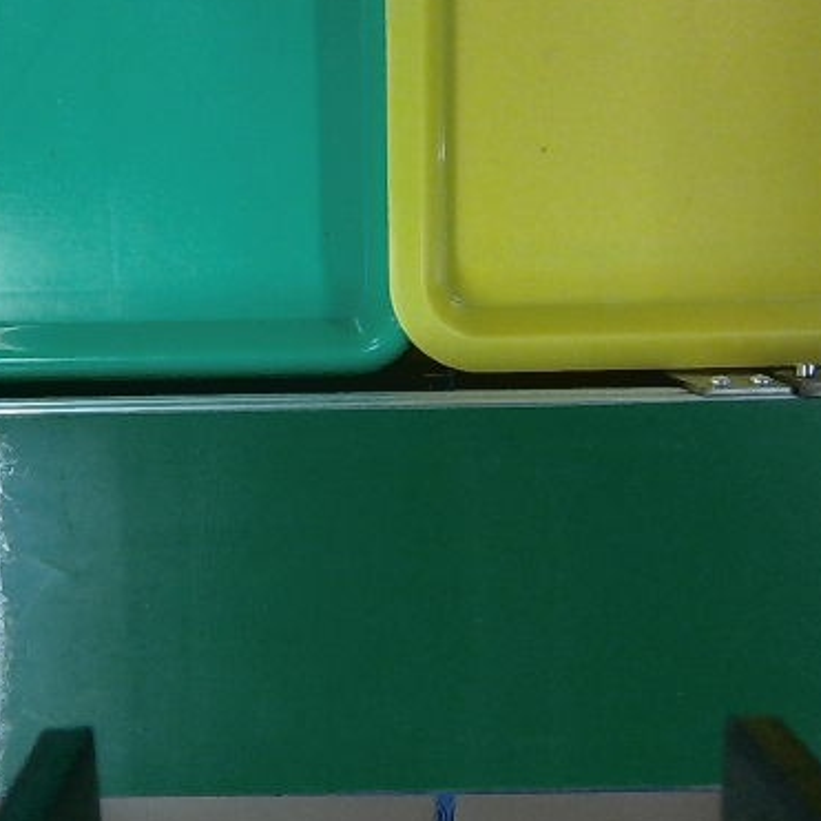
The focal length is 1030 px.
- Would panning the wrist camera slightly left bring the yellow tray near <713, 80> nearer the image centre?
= no
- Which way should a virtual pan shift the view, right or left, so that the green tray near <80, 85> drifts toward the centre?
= left
